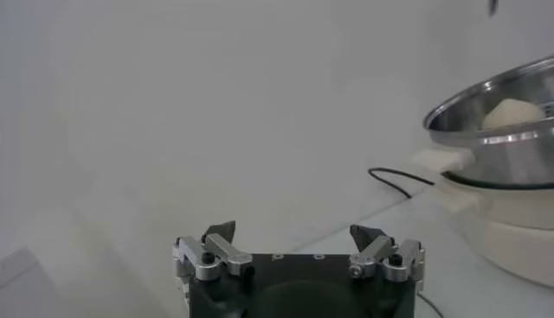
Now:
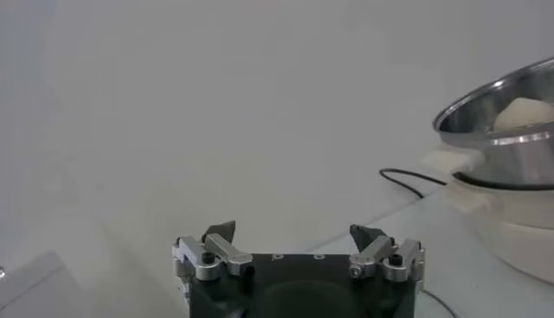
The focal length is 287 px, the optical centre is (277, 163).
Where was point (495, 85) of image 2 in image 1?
[484, 86]
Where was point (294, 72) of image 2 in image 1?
[285, 68]
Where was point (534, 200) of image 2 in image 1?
[522, 200]
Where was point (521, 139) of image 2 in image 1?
[510, 138]
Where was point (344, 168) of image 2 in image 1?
[334, 167]
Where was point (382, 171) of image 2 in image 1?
[370, 170]
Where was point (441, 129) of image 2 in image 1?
[430, 127]
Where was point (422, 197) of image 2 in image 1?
[410, 197]
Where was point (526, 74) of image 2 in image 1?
[515, 76]
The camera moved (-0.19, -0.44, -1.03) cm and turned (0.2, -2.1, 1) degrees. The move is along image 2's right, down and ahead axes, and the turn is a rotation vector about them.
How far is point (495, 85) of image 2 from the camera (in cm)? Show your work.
Same point in image 1: (484, 86)
Lens distortion: small
With the camera's turn undone = (484, 86) rotated by (-0.2, 2.1, -1) degrees = (499, 81)
Shift in x = 499 - 495 = 4 px, too small to triangulate
Depth ≈ 47.0 cm
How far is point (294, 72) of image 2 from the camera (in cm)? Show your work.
Same point in image 1: (285, 68)
Lens distortion: small
With the camera's turn undone = (285, 68) rotated by (-0.2, 2.1, -1) degrees = (294, 69)
Shift in y = 69 - 72 = -3 px, too small to triangulate
Depth ≈ 60.6 cm
